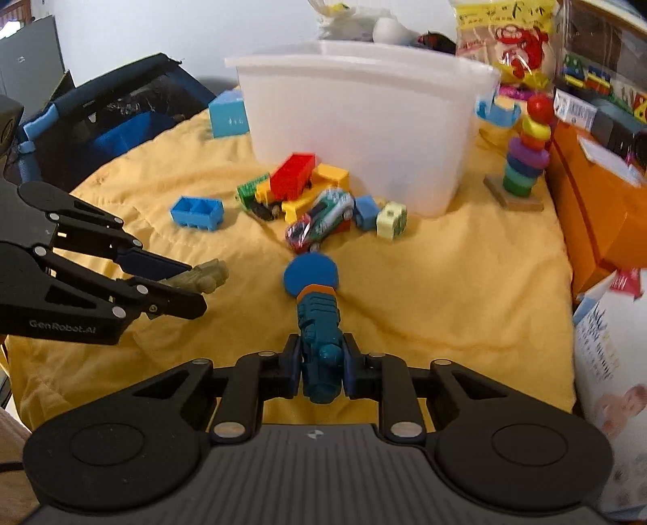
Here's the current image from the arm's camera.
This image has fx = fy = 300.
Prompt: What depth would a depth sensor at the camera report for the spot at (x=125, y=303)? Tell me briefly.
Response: 13.1 centimetres, roughly.

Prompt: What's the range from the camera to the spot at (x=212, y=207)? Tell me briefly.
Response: Roughly 27.9 centimetres from the viewpoint.

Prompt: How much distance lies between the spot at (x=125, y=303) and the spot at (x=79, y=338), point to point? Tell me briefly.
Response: Best guess: 3.4 centimetres.

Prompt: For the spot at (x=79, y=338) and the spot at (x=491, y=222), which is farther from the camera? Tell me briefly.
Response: The spot at (x=491, y=222), it's more distant.

